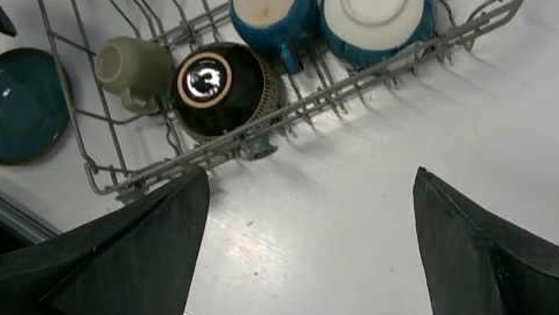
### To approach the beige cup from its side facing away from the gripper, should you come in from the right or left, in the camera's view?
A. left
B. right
A

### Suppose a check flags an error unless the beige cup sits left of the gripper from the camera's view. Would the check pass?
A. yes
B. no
A

